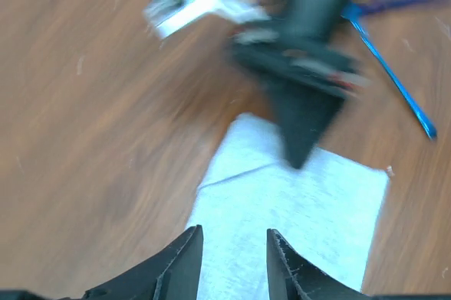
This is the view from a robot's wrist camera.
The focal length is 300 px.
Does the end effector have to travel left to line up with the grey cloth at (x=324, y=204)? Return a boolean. false
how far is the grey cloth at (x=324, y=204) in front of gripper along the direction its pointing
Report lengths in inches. The grey cloth at (x=324, y=204) lies ahead of the gripper tips, along the gripper axis, by 3.7 inches.
